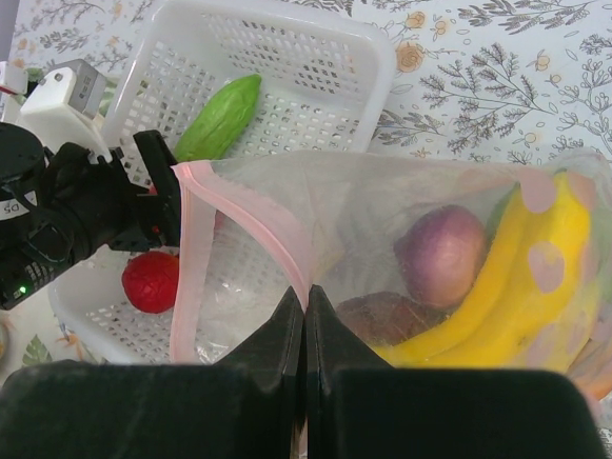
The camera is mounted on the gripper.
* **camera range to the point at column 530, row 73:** 0.37 m.
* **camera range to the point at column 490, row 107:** 0.38 m.
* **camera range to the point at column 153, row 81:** 0.42 m.
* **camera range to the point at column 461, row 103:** 0.39 m.
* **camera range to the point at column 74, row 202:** 0.30 m.
